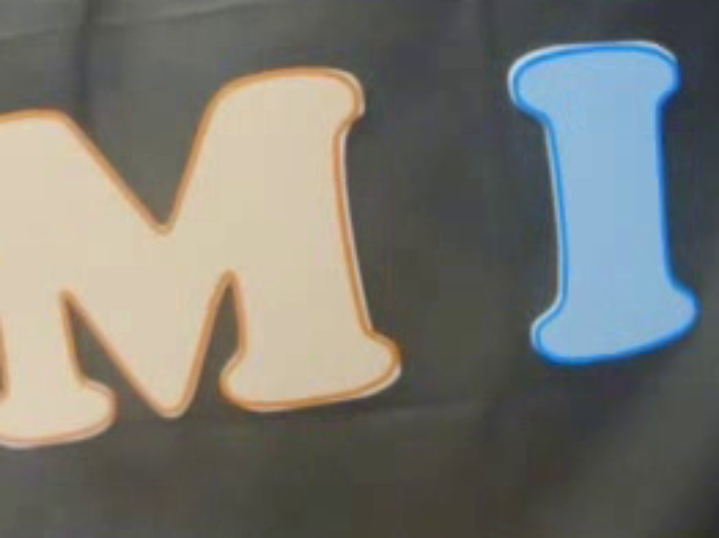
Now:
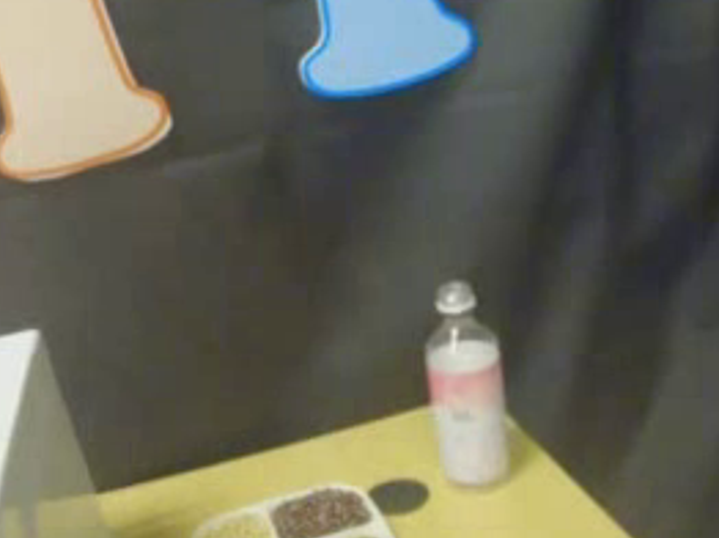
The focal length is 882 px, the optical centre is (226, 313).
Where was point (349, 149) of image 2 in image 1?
[565, 413]
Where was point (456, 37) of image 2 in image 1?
[682, 309]
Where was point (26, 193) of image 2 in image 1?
[247, 421]
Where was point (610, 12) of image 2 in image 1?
out of view
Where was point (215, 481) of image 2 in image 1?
out of view
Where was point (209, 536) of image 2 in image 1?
out of view
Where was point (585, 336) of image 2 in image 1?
out of view
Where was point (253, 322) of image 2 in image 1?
out of view
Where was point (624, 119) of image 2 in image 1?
out of view
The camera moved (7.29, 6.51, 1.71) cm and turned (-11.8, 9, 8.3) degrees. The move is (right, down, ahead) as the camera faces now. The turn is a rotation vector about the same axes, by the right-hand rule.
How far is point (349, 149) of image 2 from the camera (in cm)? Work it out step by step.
In image 1: (565, 413)
Lens distortion: too large to triangulate
Depth ≈ 74.2 cm
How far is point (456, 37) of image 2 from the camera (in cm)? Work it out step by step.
In image 1: (682, 309)
Lens distortion: too large to triangulate
Depth ≈ 71.1 cm
